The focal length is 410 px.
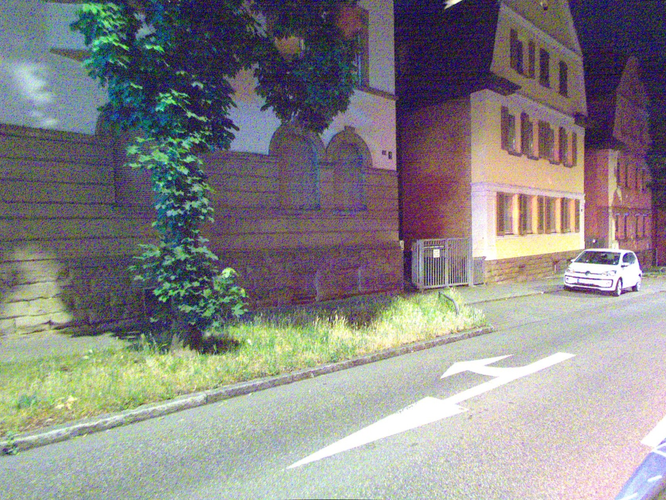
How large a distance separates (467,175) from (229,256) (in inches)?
405

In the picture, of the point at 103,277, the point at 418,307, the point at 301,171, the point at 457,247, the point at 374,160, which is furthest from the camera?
the point at 457,247

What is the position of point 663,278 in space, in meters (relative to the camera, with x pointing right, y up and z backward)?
(16.14, -1.31, -20.18)

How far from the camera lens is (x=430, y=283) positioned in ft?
42.0

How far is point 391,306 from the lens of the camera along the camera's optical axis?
8153 mm

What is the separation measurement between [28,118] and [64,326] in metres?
3.07

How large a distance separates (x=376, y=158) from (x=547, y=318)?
216 inches

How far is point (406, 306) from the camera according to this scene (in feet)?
26.2

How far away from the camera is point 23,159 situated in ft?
20.0

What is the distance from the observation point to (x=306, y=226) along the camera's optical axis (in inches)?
372

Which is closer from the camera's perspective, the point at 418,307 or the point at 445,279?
the point at 418,307

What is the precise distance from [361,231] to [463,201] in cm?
646

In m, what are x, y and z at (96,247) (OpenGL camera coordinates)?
(-3.84, 0.04, -6.72)

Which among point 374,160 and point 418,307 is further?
point 374,160

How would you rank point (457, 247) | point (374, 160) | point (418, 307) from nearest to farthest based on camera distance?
point (418, 307) → point (374, 160) → point (457, 247)

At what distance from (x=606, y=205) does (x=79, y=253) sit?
2568 cm

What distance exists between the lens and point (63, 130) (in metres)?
6.36

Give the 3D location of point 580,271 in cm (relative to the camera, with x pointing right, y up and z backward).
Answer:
(828, -71, -1380)

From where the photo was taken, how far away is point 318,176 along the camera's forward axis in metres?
9.73

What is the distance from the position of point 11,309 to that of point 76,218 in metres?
1.53

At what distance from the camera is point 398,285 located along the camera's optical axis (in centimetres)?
1140

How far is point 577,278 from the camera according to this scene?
13867 millimetres

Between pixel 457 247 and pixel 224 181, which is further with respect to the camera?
pixel 457 247
